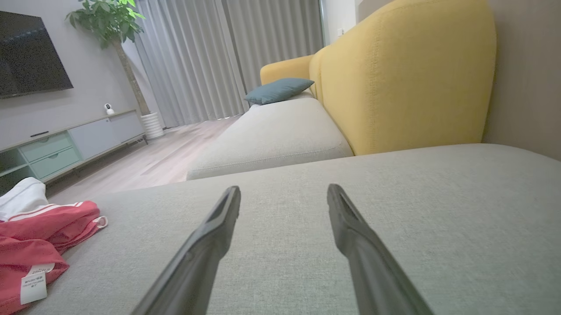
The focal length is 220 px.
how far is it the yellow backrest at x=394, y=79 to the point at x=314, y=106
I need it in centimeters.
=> About 75.0 centimeters apart.
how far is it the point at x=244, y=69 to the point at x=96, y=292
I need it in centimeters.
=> About 383.0 centimeters apart.
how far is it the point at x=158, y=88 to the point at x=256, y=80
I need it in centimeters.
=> About 174.0 centimeters apart.
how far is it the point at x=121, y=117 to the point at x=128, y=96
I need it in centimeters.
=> About 81.0 centimeters apart.
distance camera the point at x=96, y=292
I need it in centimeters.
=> It's about 24.9 centimeters away.
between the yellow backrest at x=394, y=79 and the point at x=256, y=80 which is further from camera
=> The point at x=256, y=80 is more distant.
